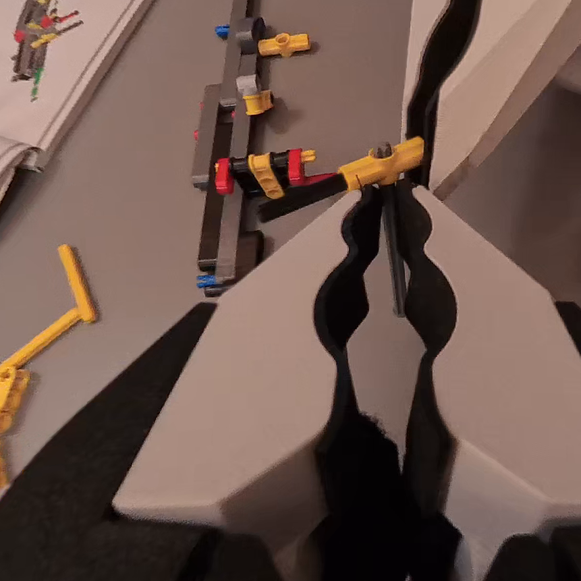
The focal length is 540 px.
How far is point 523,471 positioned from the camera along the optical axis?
65 mm

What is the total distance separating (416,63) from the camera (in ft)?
0.462

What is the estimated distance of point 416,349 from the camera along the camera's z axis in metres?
0.186

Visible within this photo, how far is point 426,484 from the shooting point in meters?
0.167

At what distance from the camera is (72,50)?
11.69 inches

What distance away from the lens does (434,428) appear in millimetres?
73

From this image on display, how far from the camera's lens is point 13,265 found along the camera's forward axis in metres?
0.256

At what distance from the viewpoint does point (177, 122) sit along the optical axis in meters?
0.263
